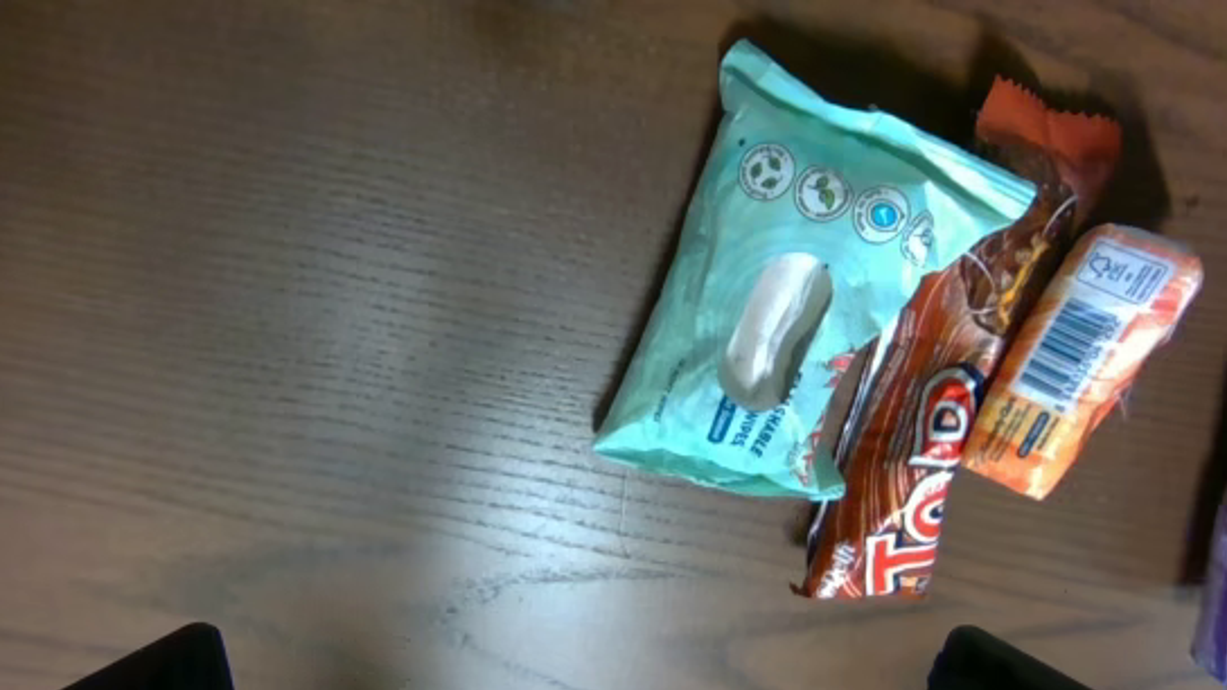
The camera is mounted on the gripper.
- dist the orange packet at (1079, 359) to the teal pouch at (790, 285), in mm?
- approximately 90 mm
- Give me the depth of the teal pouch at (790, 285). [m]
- approximately 0.189 m
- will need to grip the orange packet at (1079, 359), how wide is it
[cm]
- approximately 3.5 cm
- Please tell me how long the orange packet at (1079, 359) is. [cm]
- approximately 7.9 cm
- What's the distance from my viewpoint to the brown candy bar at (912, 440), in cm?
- approximately 22.0 cm
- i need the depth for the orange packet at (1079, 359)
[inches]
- approximately 8.1 in
